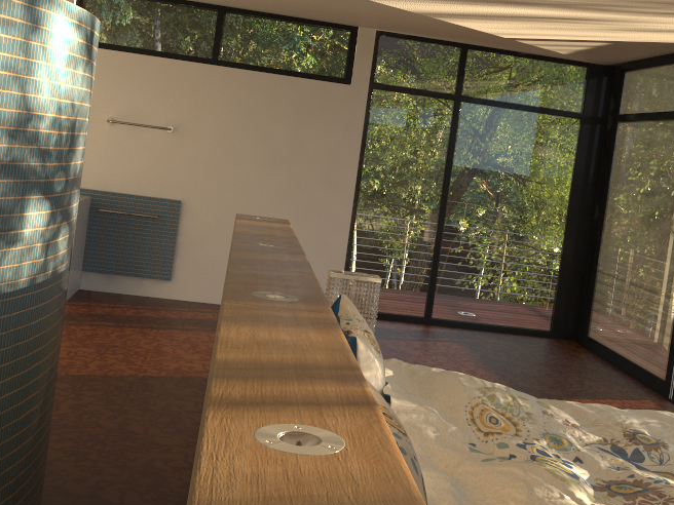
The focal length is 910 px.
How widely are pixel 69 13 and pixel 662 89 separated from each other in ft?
17.9

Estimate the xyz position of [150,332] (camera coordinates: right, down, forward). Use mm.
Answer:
(-1283, 543, 6389)

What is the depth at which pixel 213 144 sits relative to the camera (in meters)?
7.56

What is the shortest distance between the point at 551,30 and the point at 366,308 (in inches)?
79.2

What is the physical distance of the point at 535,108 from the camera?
7.88m

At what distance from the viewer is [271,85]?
24.7 feet

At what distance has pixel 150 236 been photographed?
7.58 meters

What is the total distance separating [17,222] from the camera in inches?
96.6

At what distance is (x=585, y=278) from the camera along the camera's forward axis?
26.6ft

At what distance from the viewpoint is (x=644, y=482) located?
2.55 m

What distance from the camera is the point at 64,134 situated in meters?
2.64

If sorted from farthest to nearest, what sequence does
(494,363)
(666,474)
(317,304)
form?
(494,363), (666,474), (317,304)

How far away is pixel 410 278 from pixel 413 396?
505 centimetres

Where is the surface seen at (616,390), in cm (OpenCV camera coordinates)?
(198, 97, 642)

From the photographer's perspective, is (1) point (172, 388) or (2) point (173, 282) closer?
(1) point (172, 388)

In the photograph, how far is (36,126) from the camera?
8.06 ft

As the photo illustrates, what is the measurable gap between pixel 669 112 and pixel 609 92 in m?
1.28

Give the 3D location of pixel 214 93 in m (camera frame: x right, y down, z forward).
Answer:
(-1.02, -1.32, 7.51)

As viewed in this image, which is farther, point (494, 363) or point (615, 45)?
point (494, 363)

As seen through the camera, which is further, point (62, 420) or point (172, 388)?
point (172, 388)

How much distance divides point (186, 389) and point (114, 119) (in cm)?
314

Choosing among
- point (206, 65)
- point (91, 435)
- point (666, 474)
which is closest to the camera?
point (666, 474)

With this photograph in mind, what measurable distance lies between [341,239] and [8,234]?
5.41m
